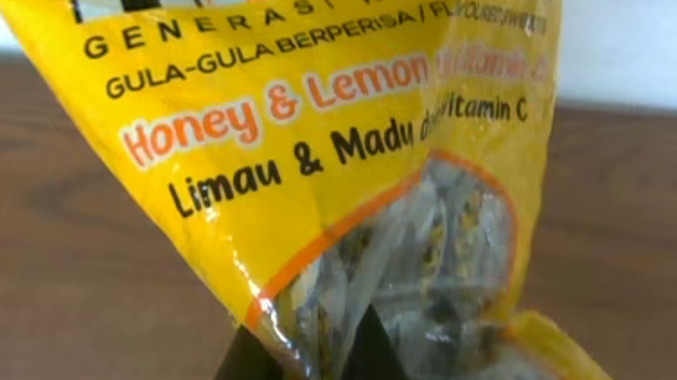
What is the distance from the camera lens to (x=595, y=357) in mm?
426

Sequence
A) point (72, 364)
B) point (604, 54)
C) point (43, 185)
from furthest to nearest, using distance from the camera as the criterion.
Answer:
point (604, 54) → point (43, 185) → point (72, 364)

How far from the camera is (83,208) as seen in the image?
1.326 ft

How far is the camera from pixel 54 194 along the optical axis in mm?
404

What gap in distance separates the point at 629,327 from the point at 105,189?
388 millimetres

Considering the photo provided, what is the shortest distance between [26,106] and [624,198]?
1.532 ft

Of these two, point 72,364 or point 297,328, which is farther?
point 72,364

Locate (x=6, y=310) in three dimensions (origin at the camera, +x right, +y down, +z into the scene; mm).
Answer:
(-219, 80, 376)

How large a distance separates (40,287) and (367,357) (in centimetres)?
37.1

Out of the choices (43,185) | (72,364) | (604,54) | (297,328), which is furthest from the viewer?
(604,54)

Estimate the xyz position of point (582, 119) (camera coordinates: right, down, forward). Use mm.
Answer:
(201, -59, 491)

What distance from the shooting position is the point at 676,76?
1.549ft

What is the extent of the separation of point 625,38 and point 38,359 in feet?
1.514

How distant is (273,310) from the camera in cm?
7.5

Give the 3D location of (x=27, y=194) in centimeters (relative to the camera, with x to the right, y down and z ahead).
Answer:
(-22.1, 0.3, 40.1)

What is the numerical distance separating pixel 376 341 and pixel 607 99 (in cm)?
48.5

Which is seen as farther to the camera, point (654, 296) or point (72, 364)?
point (654, 296)

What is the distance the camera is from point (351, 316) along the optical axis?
77mm

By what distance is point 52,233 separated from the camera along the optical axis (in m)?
0.396

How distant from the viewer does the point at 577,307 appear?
17.17 inches

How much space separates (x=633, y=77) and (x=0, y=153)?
49.1 centimetres

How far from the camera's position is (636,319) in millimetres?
440
